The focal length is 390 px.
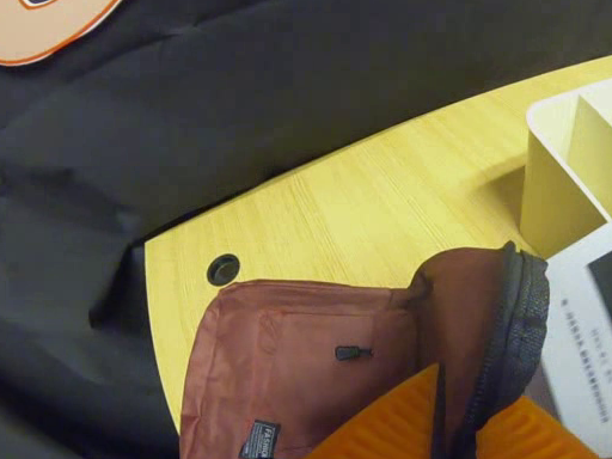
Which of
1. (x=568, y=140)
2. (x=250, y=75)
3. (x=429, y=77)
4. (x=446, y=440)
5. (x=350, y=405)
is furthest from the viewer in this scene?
(x=429, y=77)

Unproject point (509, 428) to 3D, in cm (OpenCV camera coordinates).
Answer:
(5.2, 6.6, 8.4)

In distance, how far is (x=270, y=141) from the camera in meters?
0.534

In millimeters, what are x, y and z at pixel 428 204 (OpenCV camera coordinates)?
(165, -38, 497)

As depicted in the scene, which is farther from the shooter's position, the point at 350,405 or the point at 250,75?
the point at 250,75

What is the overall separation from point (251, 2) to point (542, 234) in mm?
443

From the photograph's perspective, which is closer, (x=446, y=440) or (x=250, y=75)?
(x=446, y=440)

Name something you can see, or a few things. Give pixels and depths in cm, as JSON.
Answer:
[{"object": "schoolbag", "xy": [304, 357], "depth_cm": 33.6}, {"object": "tabletop", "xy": [352, 202], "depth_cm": 54.4}]

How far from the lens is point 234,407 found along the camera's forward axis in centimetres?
32.6

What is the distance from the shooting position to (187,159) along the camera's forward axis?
51.2 centimetres

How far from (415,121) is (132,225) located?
51.2 cm

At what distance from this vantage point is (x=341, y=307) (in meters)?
0.354

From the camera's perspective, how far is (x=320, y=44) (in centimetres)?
41.5

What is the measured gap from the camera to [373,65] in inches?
18.24

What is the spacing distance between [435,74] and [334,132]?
0.603 feet

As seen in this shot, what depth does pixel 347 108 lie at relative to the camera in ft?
1.715

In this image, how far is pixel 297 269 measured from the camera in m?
0.506

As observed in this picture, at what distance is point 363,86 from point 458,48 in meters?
0.157
